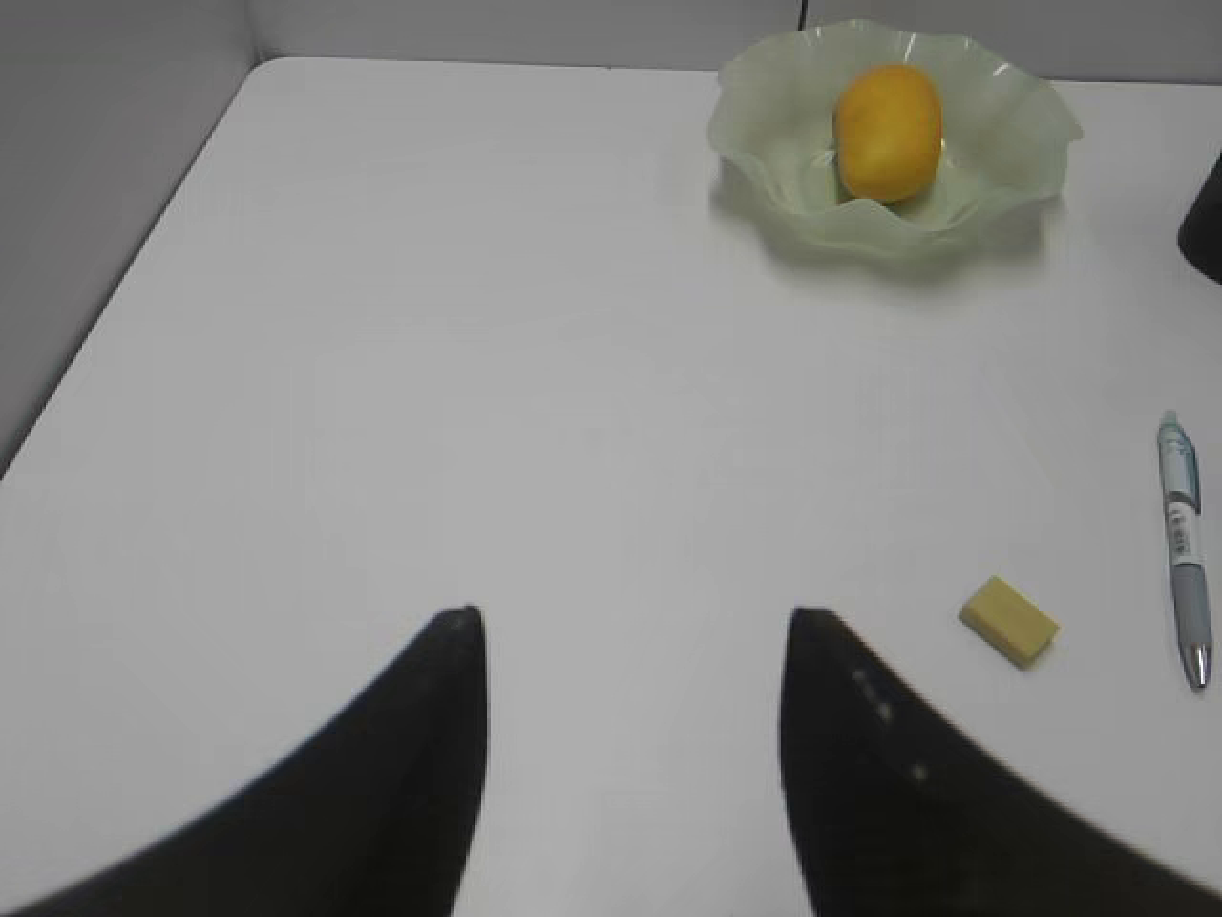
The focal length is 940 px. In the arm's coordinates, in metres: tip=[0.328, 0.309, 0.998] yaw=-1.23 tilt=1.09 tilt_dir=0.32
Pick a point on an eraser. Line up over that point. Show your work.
Eraser: at (995, 612)
Spot straight below the gripper: below the image
Error right in the image ≈ 0.161 m
Error up in the image ≈ 0.146 m
Image right, in the arm's axes = (cos(yaw), sin(yaw)) = (cos(-1.23), sin(-1.23)) = (0.334, -0.942)
Image up, in the arm's axes = (-sin(yaw), cos(yaw)) = (0.942, 0.334)
Move = error right × image right + error up × image up = 0.161 × (0.334, -0.942) + 0.146 × (0.942, 0.334) = (0.191, -0.103) m
Goal = tip + move = (0.328, 0.309) + (0.191, -0.103) = (0.519, 0.206) m
Distance to move = √(0.191² + (-0.103)²) = 0.217 m
Already lined up (within 0.02 m)? 0.217 ≥ 0.02, so no
